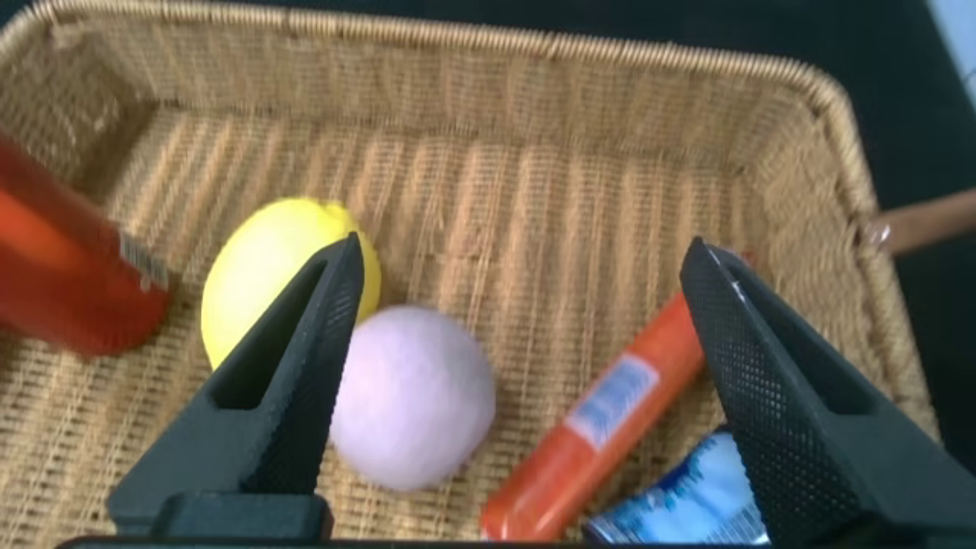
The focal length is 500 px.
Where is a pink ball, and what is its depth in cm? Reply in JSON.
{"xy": [412, 398], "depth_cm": 17.0}
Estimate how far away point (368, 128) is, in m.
0.292
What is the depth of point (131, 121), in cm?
28.9
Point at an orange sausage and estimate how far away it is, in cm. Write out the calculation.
Location: (612, 404)
Endpoints: (575, 407), (625, 454)
Size in the image = sqrt((625 - 575)**2 + (454 - 407)**2) = 69 px
Physical size ~ 2.5 cm
Depth = focal length * physical size / size in the image = 500 * 2.5 / 69 = 18.1 cm
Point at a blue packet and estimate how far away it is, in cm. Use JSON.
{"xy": [688, 496], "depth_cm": 16.8}
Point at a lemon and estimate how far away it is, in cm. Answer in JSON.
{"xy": [269, 261], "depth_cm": 18.7}
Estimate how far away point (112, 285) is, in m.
0.207
